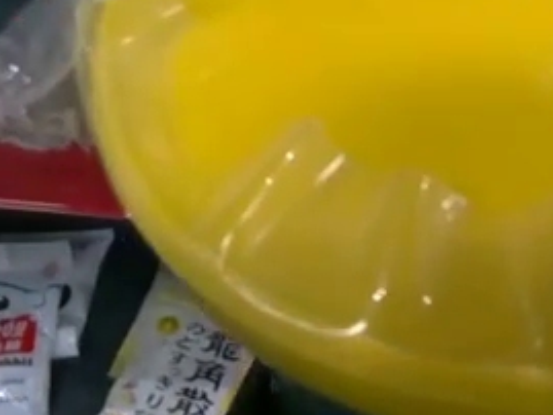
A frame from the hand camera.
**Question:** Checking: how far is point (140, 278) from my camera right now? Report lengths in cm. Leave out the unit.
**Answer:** 85.7

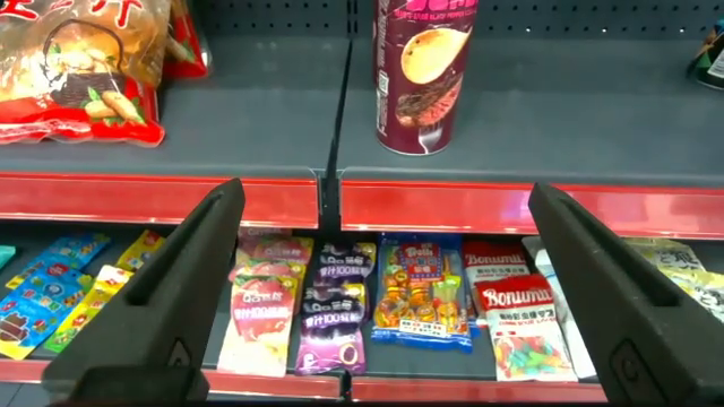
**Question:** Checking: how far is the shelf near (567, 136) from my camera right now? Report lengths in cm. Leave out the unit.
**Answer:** 32.2

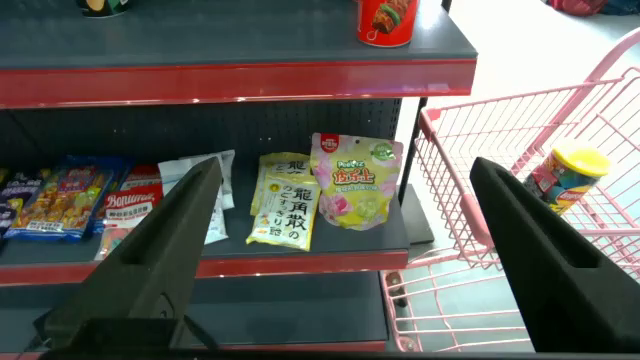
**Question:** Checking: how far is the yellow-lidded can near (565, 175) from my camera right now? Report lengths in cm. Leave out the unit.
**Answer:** 42.7

